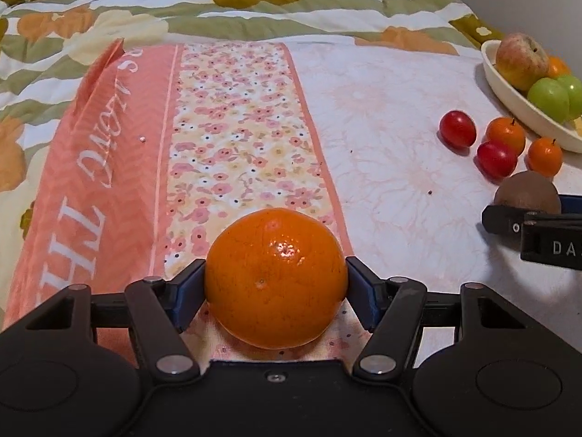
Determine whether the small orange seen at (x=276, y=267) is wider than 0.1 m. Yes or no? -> No
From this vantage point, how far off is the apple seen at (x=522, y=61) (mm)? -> 291
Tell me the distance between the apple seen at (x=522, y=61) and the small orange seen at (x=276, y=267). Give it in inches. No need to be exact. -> 14
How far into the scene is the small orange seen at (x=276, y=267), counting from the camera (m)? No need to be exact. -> 0.12
